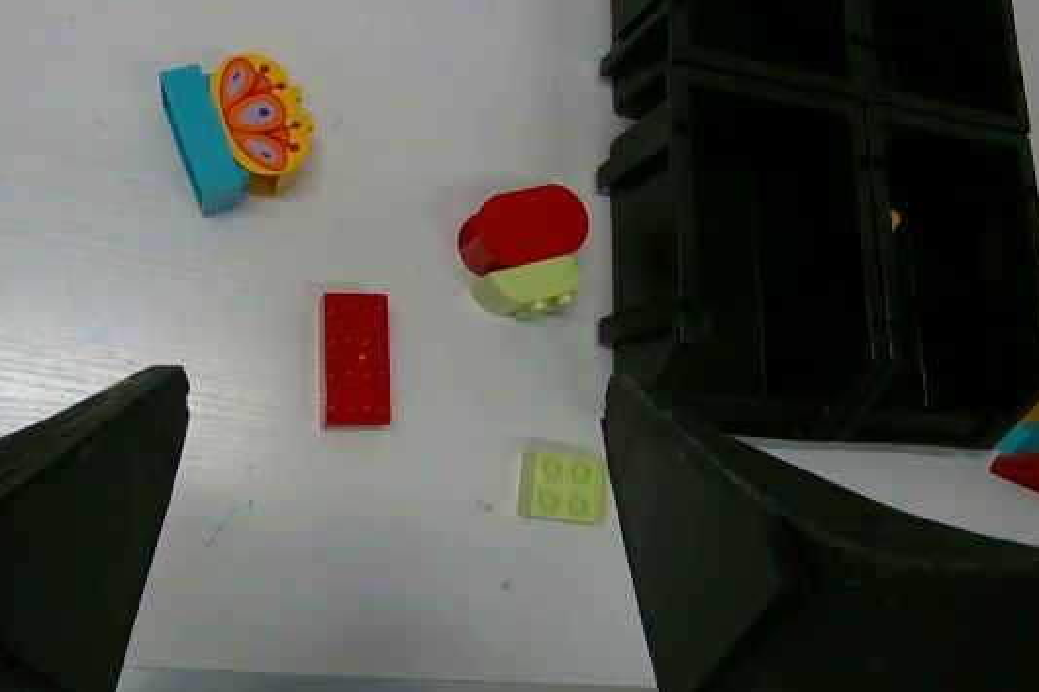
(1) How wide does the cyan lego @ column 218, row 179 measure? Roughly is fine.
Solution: 2 centimeters
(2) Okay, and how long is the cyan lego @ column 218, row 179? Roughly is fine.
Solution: 7 centimeters
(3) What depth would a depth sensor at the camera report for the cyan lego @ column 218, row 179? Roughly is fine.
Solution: 35 centimeters
